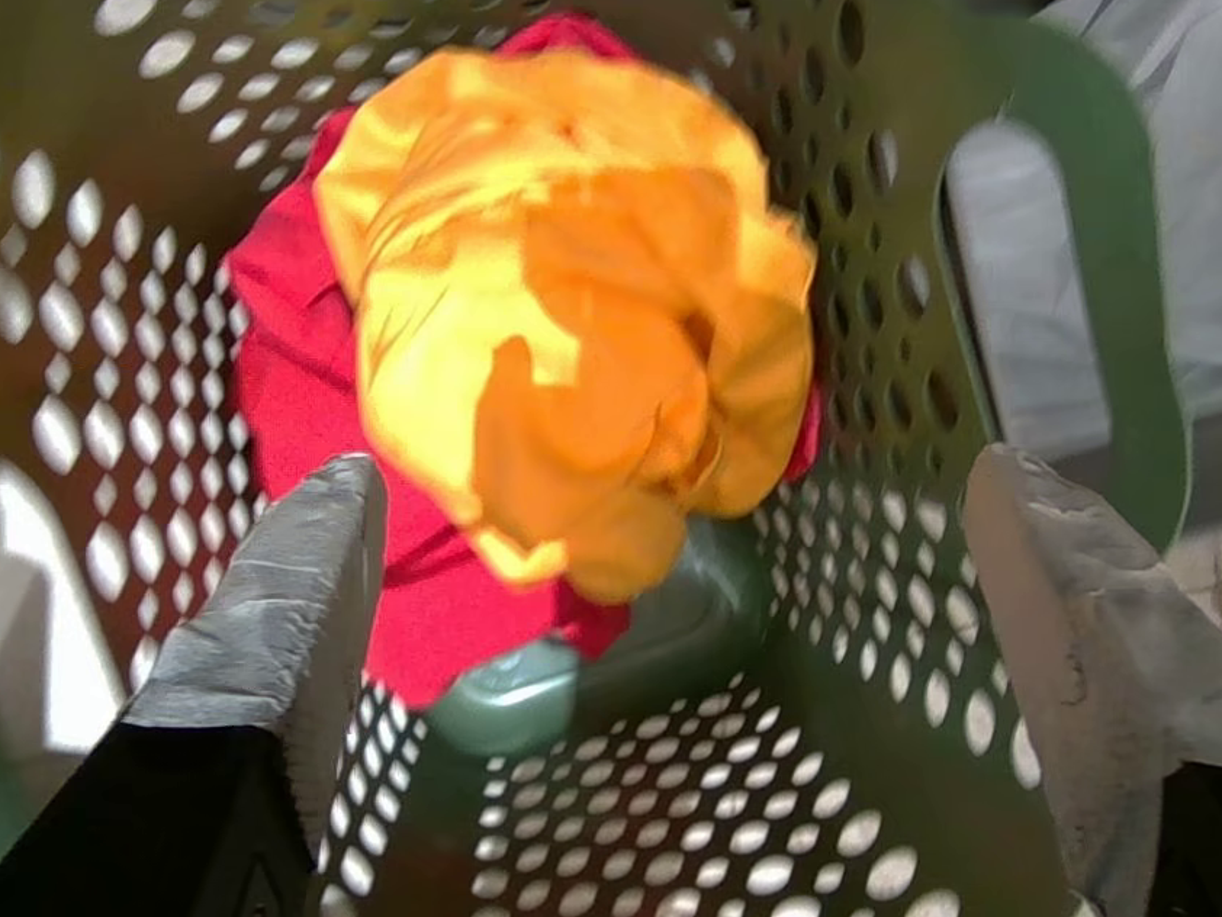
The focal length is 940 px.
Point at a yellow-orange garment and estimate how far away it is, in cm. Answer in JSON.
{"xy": [573, 260], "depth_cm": 31.9}
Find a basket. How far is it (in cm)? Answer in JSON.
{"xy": [767, 850], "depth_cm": 38.4}
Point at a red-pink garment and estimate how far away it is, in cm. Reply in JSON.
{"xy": [457, 618], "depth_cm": 44.3}
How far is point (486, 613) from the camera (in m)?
0.448
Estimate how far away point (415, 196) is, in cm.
33.8
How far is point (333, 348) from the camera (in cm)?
41.2
